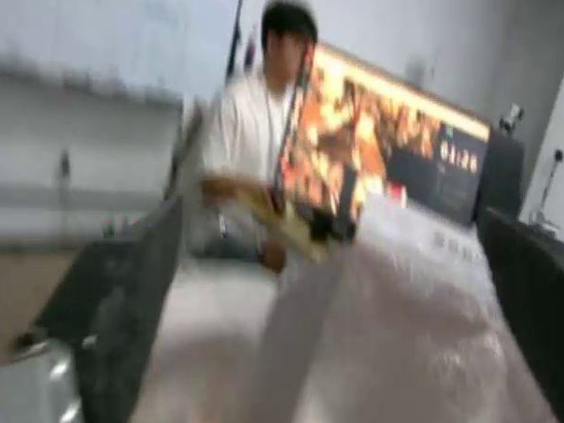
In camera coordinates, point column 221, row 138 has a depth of 193 centimeters.
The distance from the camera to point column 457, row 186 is 142 centimeters.
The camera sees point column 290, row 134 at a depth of 141 centimeters.
